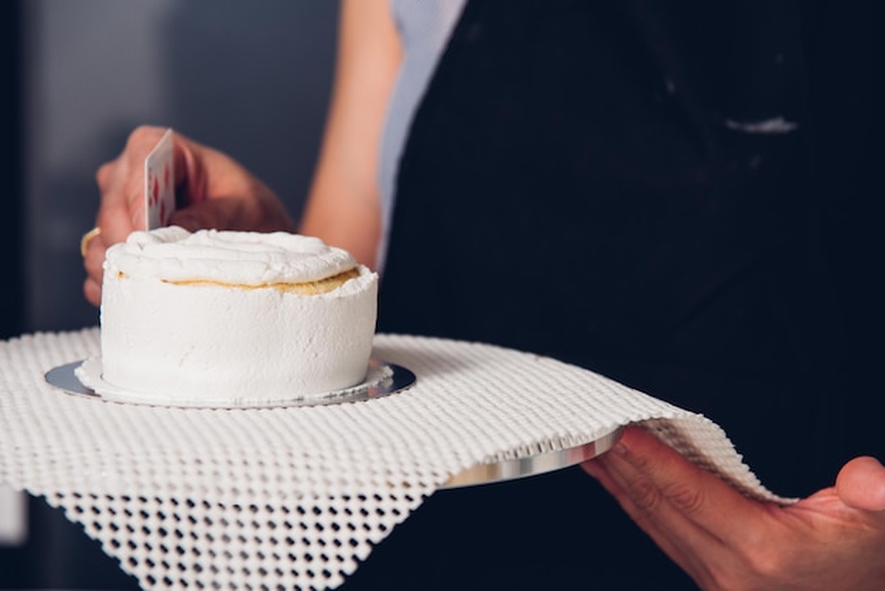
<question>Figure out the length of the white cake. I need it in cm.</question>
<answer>14.5</answer>
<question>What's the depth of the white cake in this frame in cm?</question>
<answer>90.5</answer>
